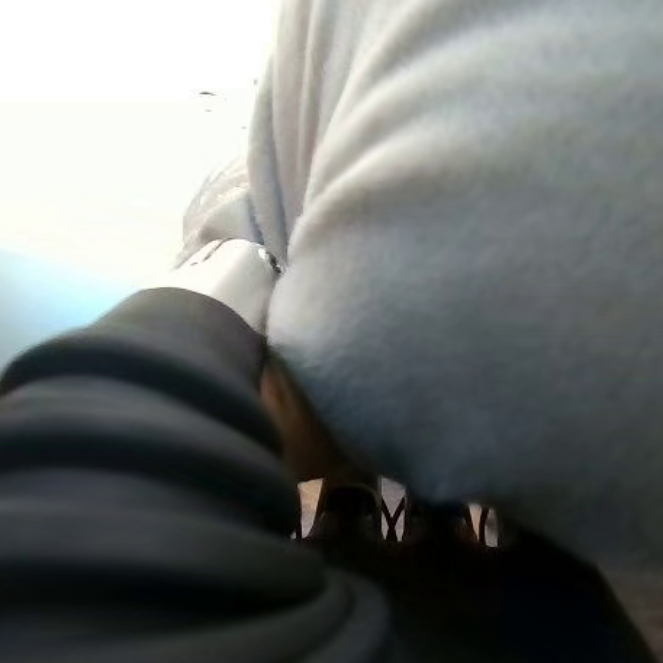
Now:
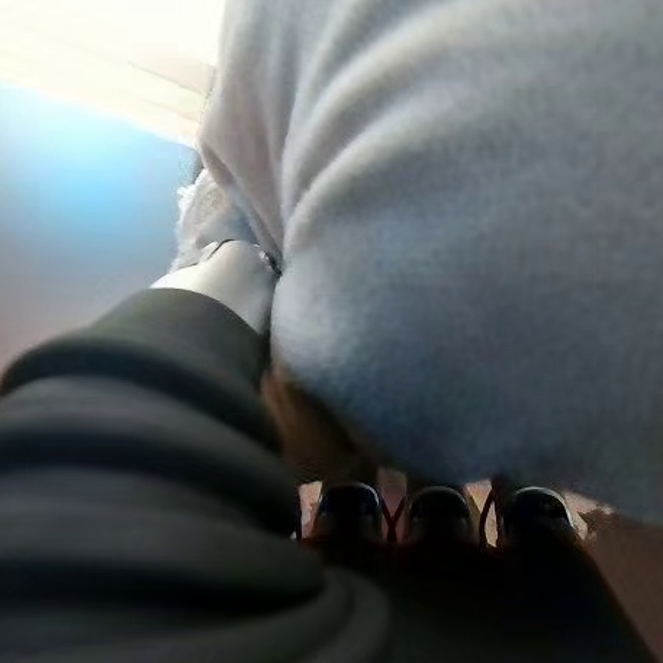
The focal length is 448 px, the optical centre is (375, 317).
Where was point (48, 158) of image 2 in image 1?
[74, 308]
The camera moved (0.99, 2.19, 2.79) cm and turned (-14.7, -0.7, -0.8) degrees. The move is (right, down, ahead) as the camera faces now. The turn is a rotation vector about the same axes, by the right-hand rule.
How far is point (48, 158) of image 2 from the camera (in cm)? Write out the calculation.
In image 1: (74, 308)
Lens distortion: too large to triangulate
Depth by eye ≈ 61.2 cm
